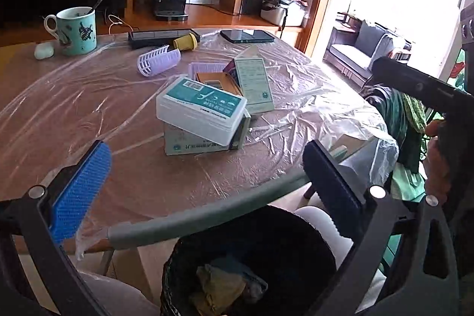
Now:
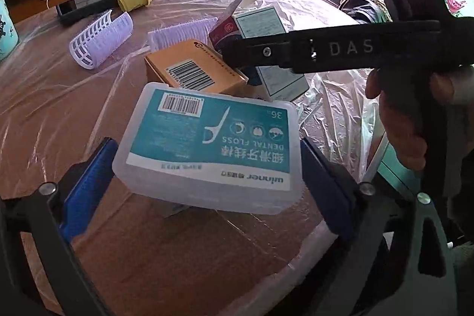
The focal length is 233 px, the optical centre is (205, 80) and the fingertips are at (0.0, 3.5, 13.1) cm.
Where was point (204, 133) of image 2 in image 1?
[199, 95]
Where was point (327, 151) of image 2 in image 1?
[281, 154]
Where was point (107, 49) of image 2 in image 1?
[161, 67]
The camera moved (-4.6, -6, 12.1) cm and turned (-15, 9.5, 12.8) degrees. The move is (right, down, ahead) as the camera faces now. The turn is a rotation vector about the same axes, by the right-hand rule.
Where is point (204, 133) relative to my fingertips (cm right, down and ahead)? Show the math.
Match in image 1: (199, 95)
Lens distortion: small
With the camera's turn undone = (199, 95) rotated by (15, -9.5, -12.8) degrees = (156, 39)
Disparity in y = 39 - 133 = -94 px
Pixels from centre = 39 - 80 = -41 px
Depth = (focal length * move down - pixels from centre * move ahead) / disparity = (233 * (-6) - (-41) * 12.1) / (-94) = (-1398 - (-496.1)) / (-94) = -901.9 / (-94) = 9.6 cm
Right of the camera = (x - centre x) * depth / focal length = (204 - 205) * 9.6 / 233 = 0.0 cm
Down from the camera = (y - centre y) * depth / focal length = (133 - 80) * 9.6 / 233 = 2.2 cm
From the fingertips = (right, down, depth) - fingertips = (0.0, 2.2, 9.6) - (0.0, 3.5, 13.1) = (0.0, -1.3, -3.5) cm
If I closed now, would that point be between the fingertips? no
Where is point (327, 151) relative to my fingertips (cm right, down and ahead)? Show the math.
Match in image 1: (281, 154)
Lens distortion: too large to triangulate
Depth ≈ 17.2 cm
Right of the camera ≈ 10.4 cm
Down from the camera ≈ 6.0 cm
From the fingertips = (right, down, depth) - fingertips = (10.4, 6.0, 17.2) - (0.0, 3.5, 13.1) = (10.4, 2.5, 4.1) cm
If I closed now, would that point be between the fingertips? no
